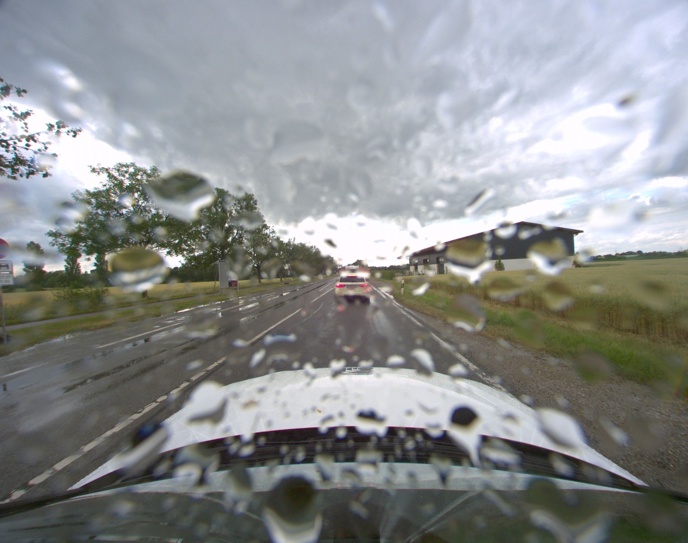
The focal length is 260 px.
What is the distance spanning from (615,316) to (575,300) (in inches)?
53.9

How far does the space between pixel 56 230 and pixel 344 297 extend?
20.1m

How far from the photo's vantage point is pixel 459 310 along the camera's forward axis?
8674 millimetres

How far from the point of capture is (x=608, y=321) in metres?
7.15

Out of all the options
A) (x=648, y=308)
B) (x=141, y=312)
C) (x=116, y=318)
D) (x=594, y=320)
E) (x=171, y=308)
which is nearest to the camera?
(x=648, y=308)

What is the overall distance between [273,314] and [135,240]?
685 inches

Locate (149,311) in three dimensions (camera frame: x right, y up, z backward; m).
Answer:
(-10.85, -2.24, -14.02)

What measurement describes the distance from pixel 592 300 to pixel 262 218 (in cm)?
3328

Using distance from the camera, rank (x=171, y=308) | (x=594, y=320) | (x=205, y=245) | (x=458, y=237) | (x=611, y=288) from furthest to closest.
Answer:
1. (x=458, y=237)
2. (x=205, y=245)
3. (x=171, y=308)
4. (x=611, y=288)
5. (x=594, y=320)

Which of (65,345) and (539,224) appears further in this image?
(539,224)

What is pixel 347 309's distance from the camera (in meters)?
10.2

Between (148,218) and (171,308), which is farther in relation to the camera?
(148,218)

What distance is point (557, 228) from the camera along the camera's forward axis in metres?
52.9

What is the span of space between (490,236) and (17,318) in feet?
203

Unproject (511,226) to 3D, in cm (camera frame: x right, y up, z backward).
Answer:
(3366, 882, -5335)

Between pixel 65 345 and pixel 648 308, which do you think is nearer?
pixel 648 308

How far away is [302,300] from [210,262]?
22331mm

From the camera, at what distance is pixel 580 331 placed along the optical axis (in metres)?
6.29

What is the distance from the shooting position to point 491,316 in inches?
291

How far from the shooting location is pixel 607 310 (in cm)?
727

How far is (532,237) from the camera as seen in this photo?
53280 millimetres

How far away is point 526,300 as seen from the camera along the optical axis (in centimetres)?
1087

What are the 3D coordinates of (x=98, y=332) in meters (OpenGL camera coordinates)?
(-8.37, -2.05, -8.60)
